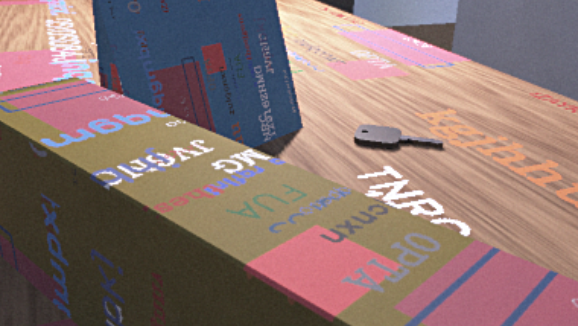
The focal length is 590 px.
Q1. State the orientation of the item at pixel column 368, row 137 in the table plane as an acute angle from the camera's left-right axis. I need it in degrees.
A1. ~16°

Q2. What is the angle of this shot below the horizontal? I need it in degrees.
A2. ~24°

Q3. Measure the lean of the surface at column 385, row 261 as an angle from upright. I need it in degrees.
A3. ~90°

